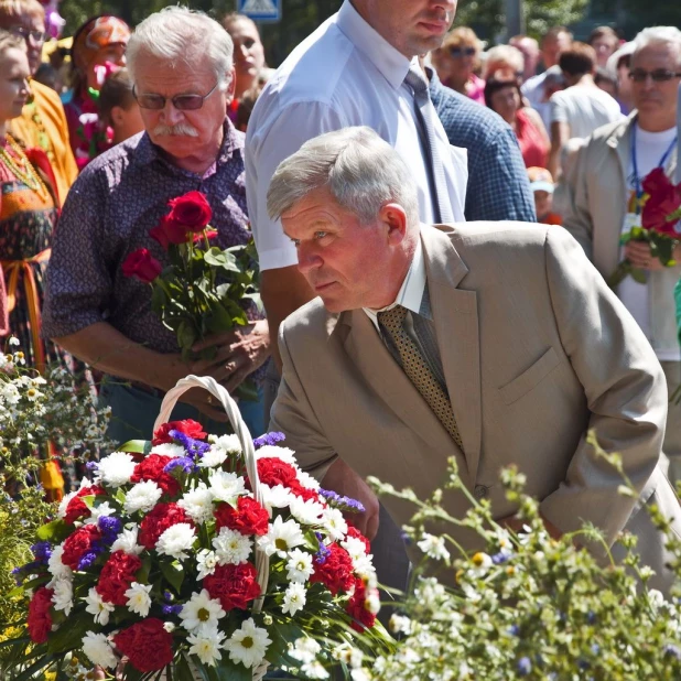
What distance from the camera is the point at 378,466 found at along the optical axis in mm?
5496

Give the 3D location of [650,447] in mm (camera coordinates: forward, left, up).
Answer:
(5146, -657, -227)

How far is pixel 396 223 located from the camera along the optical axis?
5.09m

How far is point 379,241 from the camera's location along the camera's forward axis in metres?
5.07

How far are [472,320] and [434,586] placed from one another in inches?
81.2

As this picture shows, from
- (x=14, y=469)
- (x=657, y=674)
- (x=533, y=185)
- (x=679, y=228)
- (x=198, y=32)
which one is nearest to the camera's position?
(x=657, y=674)

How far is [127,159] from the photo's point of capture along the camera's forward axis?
7387mm

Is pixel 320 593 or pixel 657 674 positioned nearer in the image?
pixel 657 674

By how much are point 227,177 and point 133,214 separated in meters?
0.42

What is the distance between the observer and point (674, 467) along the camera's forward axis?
981 centimetres

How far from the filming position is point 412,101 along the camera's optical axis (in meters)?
6.84

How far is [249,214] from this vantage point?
6.95m

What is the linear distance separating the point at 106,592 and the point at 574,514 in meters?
1.45

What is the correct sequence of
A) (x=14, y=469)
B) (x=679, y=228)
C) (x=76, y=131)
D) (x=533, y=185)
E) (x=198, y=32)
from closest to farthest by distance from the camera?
(x=14, y=469) → (x=198, y=32) → (x=679, y=228) → (x=76, y=131) → (x=533, y=185)

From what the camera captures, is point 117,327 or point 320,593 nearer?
point 320,593

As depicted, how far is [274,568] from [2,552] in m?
0.92

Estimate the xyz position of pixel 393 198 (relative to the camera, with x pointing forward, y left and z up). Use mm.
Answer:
(5047, -111, 294)

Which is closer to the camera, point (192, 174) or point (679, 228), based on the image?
point (192, 174)

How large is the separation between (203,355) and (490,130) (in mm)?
1127

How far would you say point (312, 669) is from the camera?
10.8 feet

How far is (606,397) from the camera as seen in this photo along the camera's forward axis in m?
5.18

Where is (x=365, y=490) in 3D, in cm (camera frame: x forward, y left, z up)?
(619, -6, -38)

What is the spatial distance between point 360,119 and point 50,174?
3108 mm
